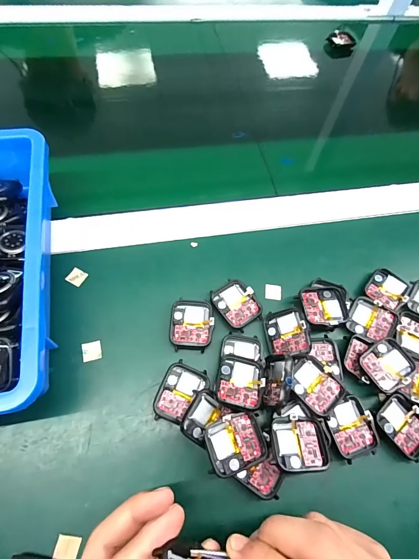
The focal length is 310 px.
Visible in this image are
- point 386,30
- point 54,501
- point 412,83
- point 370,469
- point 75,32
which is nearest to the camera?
point 54,501

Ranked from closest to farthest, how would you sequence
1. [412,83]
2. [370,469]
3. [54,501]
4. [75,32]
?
1. [54,501]
2. [370,469]
3. [75,32]
4. [412,83]

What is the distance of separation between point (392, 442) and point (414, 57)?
4.128ft

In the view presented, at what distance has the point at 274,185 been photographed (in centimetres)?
105.7

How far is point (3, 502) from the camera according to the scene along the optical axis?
0.22m

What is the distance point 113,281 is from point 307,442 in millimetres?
217

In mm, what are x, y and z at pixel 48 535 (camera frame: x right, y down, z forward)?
(-110, 176, 215)

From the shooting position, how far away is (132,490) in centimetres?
23.3

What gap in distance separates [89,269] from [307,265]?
22.0cm

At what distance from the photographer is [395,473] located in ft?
0.82

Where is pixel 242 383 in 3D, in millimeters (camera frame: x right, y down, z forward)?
(26, 84, 252)

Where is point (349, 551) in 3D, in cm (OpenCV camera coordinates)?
(7.3, 14.2, 16.3)

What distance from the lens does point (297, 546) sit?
165mm

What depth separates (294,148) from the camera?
38.80 inches

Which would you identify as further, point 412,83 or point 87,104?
point 412,83

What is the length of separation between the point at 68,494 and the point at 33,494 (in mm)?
25

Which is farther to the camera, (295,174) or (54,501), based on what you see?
(295,174)

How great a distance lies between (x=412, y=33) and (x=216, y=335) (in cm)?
134.4

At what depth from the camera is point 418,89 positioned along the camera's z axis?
1.03 m

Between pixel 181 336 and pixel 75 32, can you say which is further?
pixel 75 32

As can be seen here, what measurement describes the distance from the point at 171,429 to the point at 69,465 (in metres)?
0.08

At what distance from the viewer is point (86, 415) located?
25.0 cm

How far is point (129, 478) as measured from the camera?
0.23 m
